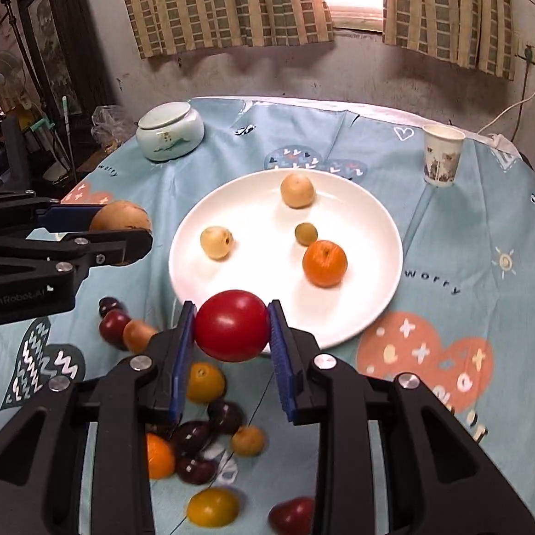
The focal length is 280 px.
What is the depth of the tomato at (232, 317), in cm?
11.1
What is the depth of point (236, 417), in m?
0.20
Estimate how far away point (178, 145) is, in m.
0.49
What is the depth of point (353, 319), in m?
0.23
